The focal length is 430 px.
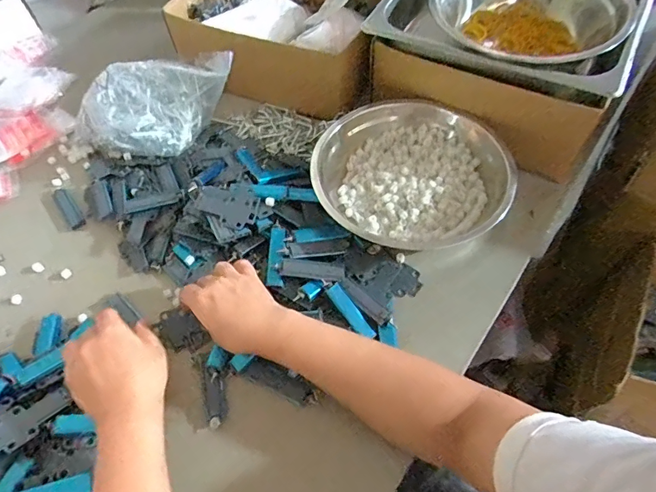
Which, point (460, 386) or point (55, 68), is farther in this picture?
point (55, 68)

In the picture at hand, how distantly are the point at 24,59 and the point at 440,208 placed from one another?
0.82 metres

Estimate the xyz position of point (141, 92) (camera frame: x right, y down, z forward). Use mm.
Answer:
(-281, -232, 645)

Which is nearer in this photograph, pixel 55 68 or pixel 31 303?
pixel 31 303

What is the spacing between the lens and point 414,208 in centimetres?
56.8

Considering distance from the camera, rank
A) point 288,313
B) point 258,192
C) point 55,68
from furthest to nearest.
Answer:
point 55,68 > point 258,192 > point 288,313

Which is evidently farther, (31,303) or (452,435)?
(31,303)

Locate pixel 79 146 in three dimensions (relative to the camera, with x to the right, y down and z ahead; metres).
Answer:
(-0.400, -0.160, 0.688)

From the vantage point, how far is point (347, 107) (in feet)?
2.22

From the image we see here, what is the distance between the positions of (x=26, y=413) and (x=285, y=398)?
258 millimetres

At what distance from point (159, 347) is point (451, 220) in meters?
0.38

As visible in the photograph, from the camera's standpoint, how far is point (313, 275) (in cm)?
50.7

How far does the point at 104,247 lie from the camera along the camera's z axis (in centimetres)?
58.1

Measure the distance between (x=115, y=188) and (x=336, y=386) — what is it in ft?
1.43

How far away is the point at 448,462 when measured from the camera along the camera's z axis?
15.30 inches

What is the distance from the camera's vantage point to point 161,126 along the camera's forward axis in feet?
2.10

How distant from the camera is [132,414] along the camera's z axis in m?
0.37

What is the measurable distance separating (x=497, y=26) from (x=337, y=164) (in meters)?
0.34

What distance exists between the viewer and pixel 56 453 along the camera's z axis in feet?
1.36

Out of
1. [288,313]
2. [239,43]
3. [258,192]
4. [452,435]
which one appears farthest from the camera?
[239,43]

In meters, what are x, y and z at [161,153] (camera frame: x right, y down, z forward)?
(-0.251, -0.139, 0.646)

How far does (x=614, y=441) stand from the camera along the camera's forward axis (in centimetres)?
29.7

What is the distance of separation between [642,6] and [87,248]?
805 mm
